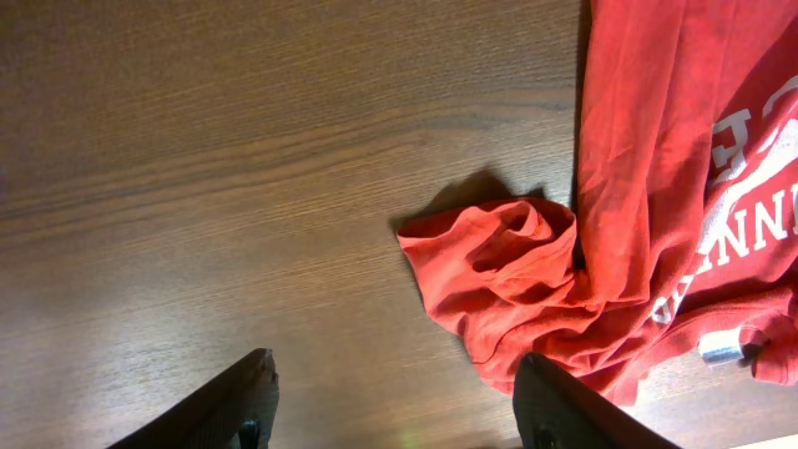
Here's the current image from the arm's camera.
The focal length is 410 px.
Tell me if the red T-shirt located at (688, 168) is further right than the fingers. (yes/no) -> Yes
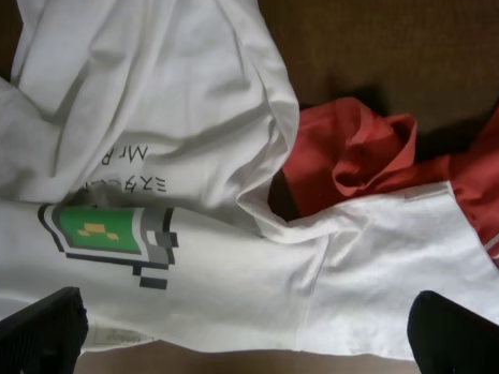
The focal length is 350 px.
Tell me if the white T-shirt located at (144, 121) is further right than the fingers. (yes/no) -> No
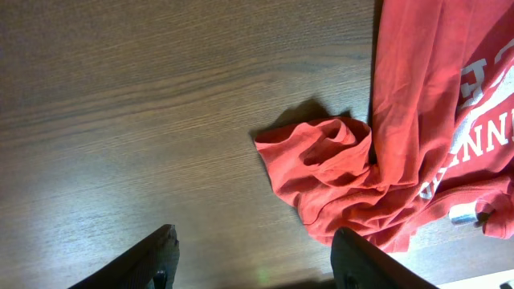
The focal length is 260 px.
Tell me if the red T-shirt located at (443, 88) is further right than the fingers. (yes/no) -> Yes
